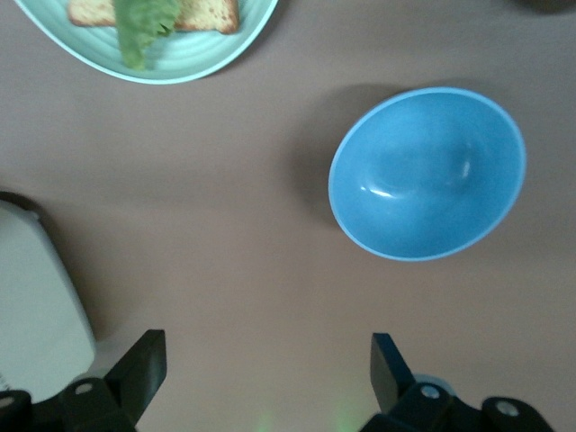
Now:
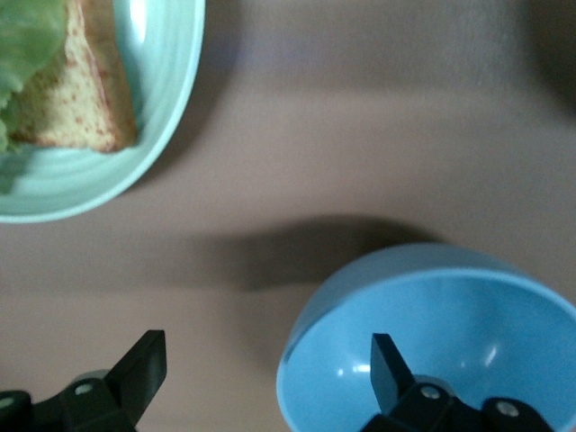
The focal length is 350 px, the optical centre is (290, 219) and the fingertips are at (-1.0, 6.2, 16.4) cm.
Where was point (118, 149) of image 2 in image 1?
[232, 32]
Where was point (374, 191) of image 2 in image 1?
[389, 64]
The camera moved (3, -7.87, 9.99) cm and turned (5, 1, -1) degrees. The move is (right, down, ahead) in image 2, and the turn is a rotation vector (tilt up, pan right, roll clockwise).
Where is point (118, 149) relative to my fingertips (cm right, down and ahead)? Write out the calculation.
In image 1: (232, 32)
Lens distortion: small
Without the rotation = (232, 32) rotated by (-5, -1, 1) degrees = (231, 68)
Shift in x = 231 - 118 = 113 px
Pixels from centre = 231 - 290 = -59 px
Depth = (focal length × move right - pixels from centre × move ahead) / shift = (350 × 3 - (-59) × 9.99) / 113 = (1050 - (-589.41)) / 113 = 1639.41 / 113 = 14.5 cm
Right of the camera = (x - centre x) × depth / focal length = (118 - 290) × 14.5 / 350 = -7.1 cm
Down from the camera = (y - centre y) × depth / focal length = (149 - 219) × 14.5 / 350 = -2.9 cm
From the fingertips = (right, down, depth) - fingertips = (-7.1, -2.9, 14.5) - (-1.0, 6.2, 16.4) = (-6.1, -9.1, -1.9) cm
Between the fingers? no
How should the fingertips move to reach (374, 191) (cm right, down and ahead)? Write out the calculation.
In image 1: (389, 64)
Lens distortion: small
Without the rotation = (389, 64) rotated by (-5, -1, 1) degrees = (382, 101)
Shift in y = 101 - 191 = -90 px
Pixels from centre = 101 - 219 = -118 px
Depth = (focal length × move down - pixels from centre × move ahead) / shift = (350 × (-7.87) - (-118) × 9.99) / (-90) = (-2754.5 - (-1178.82)) / (-90) = -1575.68 / (-90) = 17.5 cm
Right of the camera = (x - centre x) × depth / focal length = (374 - 290) × 17.5 / 350 = 4.2 cm
Down from the camera = (y - centre y) × depth / focal length = (191 - 219) × 17.5 / 350 = -1.4 cm
From the fingertips = (right, down, depth) - fingertips = (4.2, -1.4, 17.5) - (-1.0, 6.2, 16.4) = (5.2, -7.6, 1.1) cm
Between the fingers? no
